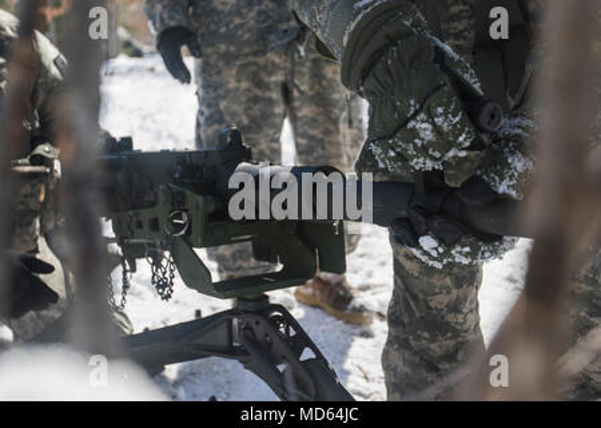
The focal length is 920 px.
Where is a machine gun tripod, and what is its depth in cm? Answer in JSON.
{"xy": [250, 348], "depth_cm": 133.1}
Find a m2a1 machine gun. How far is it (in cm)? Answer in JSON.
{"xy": [199, 218], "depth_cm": 125.5}
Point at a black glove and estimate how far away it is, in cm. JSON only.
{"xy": [444, 221], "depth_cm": 108.4}
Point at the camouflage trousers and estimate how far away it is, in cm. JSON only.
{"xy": [269, 113], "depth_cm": 224.4}
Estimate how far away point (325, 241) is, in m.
1.332
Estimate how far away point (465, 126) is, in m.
1.083
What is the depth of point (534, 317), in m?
0.669
